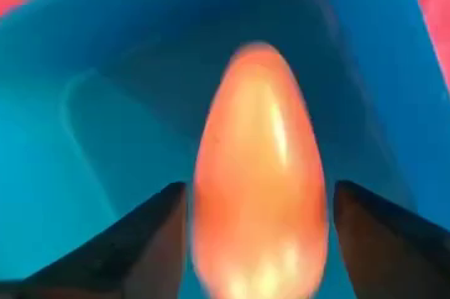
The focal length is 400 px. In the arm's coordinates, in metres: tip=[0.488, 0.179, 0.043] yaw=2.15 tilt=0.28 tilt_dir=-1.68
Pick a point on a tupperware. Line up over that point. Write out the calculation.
Tupperware: pixel (10, 141)
Spot straight below the gripper: (266, 196)
Gap right in the image ≈ -0.085 m
Gap up in the image ≈ 0.010 m
Image right, in the arm's axes = (cos(yaw), sin(yaw)) = (cos(2.15), sin(2.15)) = (-0.547, 0.837)
Image up, in the arm's axes = (-sin(yaw), cos(yaw)) = (-0.837, -0.547)
Move = gap right · image right + gap up · image up = -0.085 · (-0.547, 0.837) + 0.010 · (-0.837, -0.547) = (0.038, -0.077) m
Goal = tip + move = (0.488, 0.179) + (0.038, -0.077) = (0.526, 0.102) m
Length of the move = √(0.038² + (-0.077)²) = 0.086 m
Lined up already (within 0.02 m)? 0.086 ≥ 0.02, so no
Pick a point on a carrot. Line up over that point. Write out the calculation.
Carrot: pixel (260, 184)
Spot straight below the gripper: (266, 196)
Gap right in the image ≈ 0.000 m
Gap up in the image ≈ 0.008 m
Image right, in the arm's axes = (cos(yaw), sin(yaw)) = (cos(2.15), sin(2.15)) = (-0.547, 0.837)
Image up, in the arm's axes = (-sin(yaw), cos(yaw)) = (-0.837, -0.547)
Move = gap right · image right + gap up · image up = 0.000 · (-0.547, 0.837) + 0.008 · (-0.837, -0.547) = (-0.007, -0.004) m
Goal = tip + move = (0.488, 0.179) + (-0.007, -0.004) = (0.481, 0.175) m
Length of the move = √((-0.007)² + (-0.004)²) = 0.008 m
Lined up already (within 0.02 m)? 0.008 < 0.02, so yes
